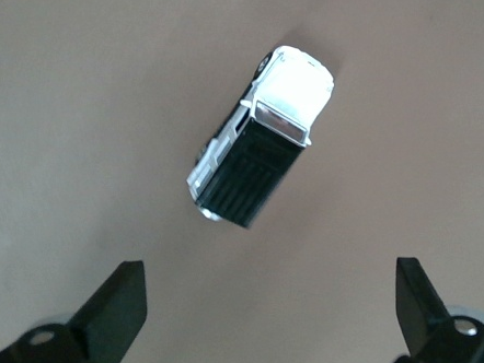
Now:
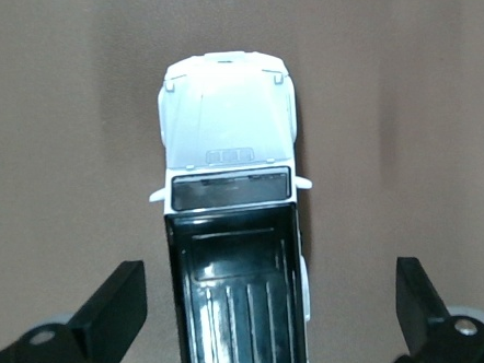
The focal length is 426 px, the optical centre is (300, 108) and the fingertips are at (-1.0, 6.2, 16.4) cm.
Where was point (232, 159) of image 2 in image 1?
[286, 109]
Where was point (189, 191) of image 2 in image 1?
[261, 112]
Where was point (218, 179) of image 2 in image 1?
[276, 115]
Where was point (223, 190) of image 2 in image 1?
[275, 120]
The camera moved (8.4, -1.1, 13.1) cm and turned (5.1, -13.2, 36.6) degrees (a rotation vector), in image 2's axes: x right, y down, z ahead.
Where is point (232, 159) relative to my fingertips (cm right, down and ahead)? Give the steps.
Match in image 1: (286, 109)
Lens distortion: small
Without the rotation = (286, 109) rotated by (-5.1, 13.2, -36.6) degrees = (394, 122)
Parallax in x = 394 − 232 = 162 px
Pixels from centre = 394 − 300 = 94 px
Depth = (focal length × move right − pixels from centre × move ahead) ÷ parallax = (426 × 8.4 − 94 × 13.1) ÷ 162 = (3578.4 − 1231.4) ÷ 162 = 2347 ÷ 162 = 14.5 cm
Right of the camera = (x − centre x) × depth ÷ focal length = (232 − 300) × 14.5 ÷ 426 = -2.3 cm
Down from the camera = (y − centre y) × depth ÷ focal length = (159 − 108) × 14.5 ÷ 426 = 1.7 cm
From the fingertips = (right, down, depth) − fingertips = (-2.3, 1.7, 14.5) − (-1.0, 6.2, 16.4) = (-1.3, -4.5, -1.9) cm
Would the fingertips close on that exact spot? no
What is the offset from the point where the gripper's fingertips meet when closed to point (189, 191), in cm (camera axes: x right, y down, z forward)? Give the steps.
Match in image 1: (261, 112)
Lens distortion: small
Without the rotation = (261, 112) rotated by (-5.1, 13.2, -36.6) degrees = (375, 140)
Parallax in x = 375 − 189 = 186 px
Pixels from centre = 375 − 300 = 75 px
Depth = (focal length × move right − pixels from centre × move ahead) ÷ parallax = (426 × 8.4 − 75 × 13.1) ÷ 186 = (3578.4 − 982.5) ÷ 186 = 2595.9 ÷ 186 = 14.0 cm
Right of the camera = (x − centre x) × depth ÷ focal length = (189 − 300) × 14.0 ÷ 426 = -3.6 cm
Down from the camera = (y − centre y) × depth ÷ focal length = (191 − 108) × 14.0 ÷ 426 = 2.7 cm
From the fingertips = (right, down, depth) − fingertips = (-3.6, 2.7, 14.0) − (-1.0, 6.2, 16.4) = (-2.6, -3.5, -2.4) cm
Would the fingertips close on that exact spot? no
